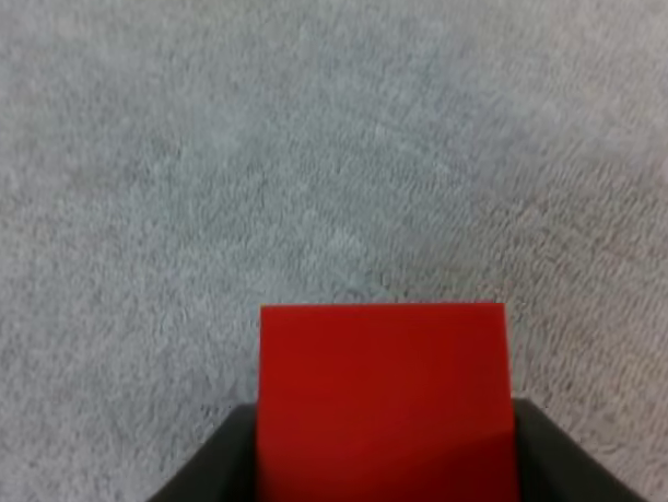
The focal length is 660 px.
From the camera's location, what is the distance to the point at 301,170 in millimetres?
258

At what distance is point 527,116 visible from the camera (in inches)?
10.42

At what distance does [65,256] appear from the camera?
24.8 centimetres

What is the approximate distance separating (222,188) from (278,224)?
0.026 metres

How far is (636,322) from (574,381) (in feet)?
0.105

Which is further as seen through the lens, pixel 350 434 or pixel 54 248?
pixel 54 248

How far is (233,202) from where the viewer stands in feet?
0.834

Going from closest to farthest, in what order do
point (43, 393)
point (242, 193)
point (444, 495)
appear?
point (444, 495), point (43, 393), point (242, 193)

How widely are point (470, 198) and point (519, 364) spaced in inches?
2.55

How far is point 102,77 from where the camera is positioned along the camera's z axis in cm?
27.3

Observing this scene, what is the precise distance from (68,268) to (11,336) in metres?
0.030

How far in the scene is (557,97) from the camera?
267mm

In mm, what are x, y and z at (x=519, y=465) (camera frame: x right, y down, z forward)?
(27, 31, 95)

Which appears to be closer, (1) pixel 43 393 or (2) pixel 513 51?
(1) pixel 43 393

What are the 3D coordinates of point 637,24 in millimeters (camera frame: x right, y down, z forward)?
(126, -94, 278)

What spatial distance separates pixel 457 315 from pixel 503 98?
7.26 inches

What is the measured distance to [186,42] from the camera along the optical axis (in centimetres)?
27.8

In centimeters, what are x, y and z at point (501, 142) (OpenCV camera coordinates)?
(6.5, -4.2, 26.1)

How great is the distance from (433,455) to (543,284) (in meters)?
0.160

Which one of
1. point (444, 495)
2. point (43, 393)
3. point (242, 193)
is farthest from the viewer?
point (242, 193)

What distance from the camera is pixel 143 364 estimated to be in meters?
0.235

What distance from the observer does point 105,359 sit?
0.236 metres
